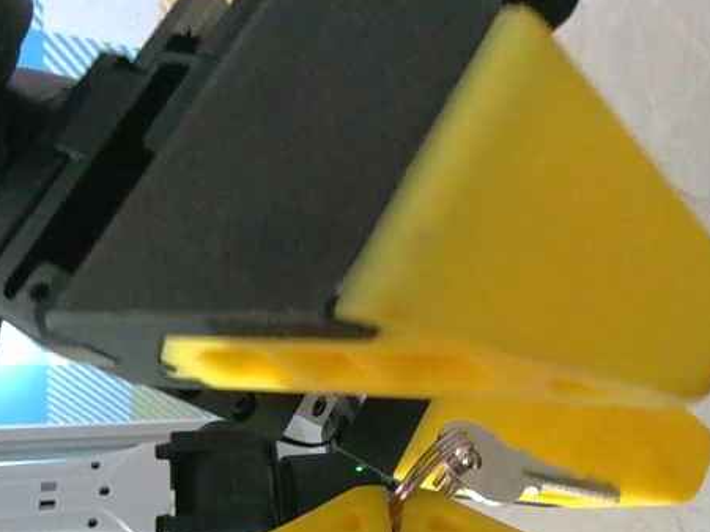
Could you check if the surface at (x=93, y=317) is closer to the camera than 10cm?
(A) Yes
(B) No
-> (A) Yes
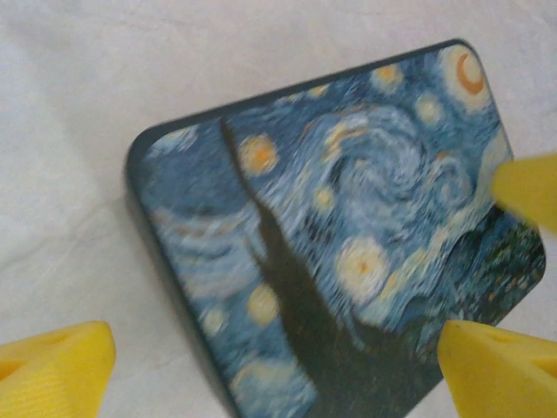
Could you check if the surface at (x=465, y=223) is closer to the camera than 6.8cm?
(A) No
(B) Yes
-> (A) No
